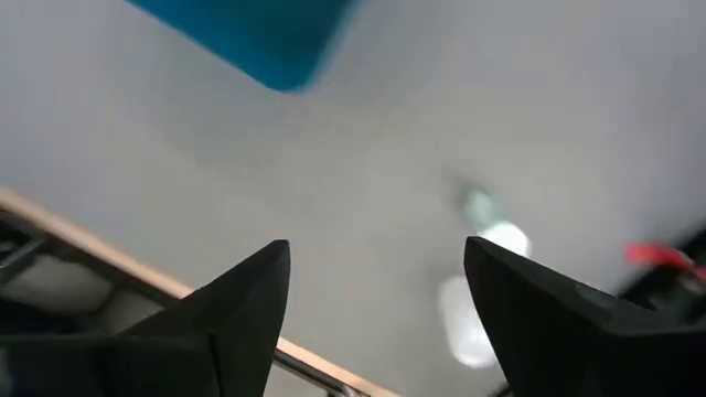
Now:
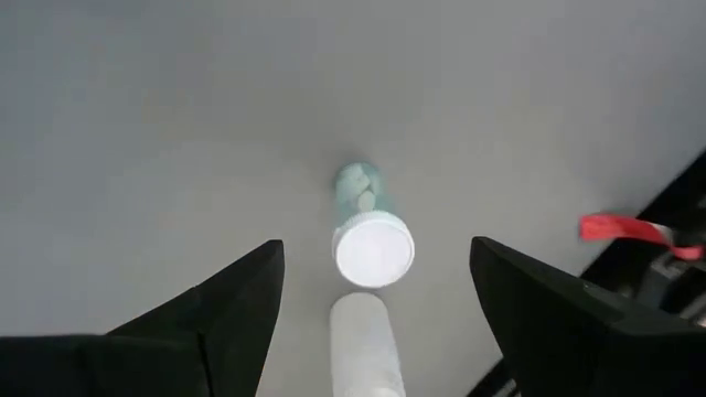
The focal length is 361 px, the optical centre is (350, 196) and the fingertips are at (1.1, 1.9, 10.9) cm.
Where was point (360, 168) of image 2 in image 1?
[481, 197]
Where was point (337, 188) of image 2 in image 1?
[465, 209]
